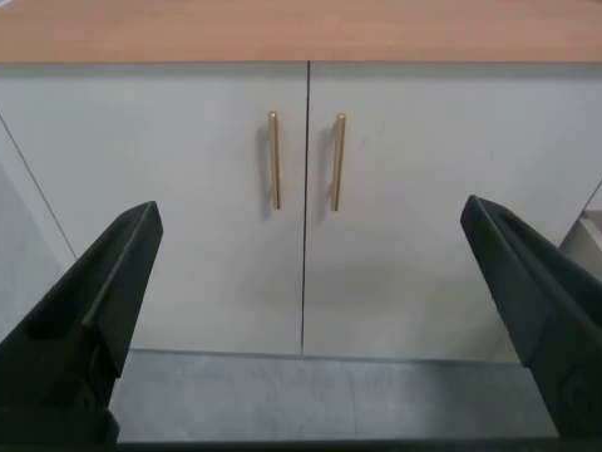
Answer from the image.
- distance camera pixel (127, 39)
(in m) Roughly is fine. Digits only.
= 0.43
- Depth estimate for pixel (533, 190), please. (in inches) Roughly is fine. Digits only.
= 22
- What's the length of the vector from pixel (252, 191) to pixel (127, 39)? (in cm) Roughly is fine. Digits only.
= 23
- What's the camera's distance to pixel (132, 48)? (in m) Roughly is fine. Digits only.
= 0.42
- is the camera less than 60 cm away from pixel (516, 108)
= yes
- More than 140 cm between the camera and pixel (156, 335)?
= no
